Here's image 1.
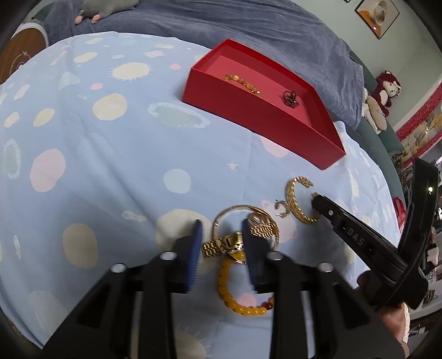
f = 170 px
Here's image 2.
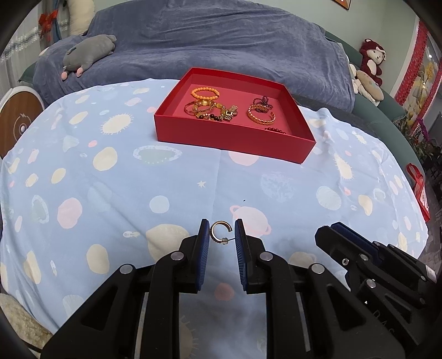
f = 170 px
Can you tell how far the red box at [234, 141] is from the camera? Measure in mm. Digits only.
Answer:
240
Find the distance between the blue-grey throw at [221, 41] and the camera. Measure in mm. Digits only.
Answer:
879
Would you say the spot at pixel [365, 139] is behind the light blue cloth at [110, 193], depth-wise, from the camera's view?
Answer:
Yes.
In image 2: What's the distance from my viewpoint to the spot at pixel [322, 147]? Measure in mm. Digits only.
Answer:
308
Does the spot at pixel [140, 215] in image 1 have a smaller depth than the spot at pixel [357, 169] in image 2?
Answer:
Yes.
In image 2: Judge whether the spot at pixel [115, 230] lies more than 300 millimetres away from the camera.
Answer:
No.
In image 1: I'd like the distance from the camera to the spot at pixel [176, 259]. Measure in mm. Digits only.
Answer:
77
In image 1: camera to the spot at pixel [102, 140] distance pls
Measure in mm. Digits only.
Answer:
131
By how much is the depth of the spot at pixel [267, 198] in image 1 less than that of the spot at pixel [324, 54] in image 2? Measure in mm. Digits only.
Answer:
739
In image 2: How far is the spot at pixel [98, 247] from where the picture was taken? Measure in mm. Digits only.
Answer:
142
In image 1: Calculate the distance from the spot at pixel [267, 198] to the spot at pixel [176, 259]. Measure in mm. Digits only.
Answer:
119
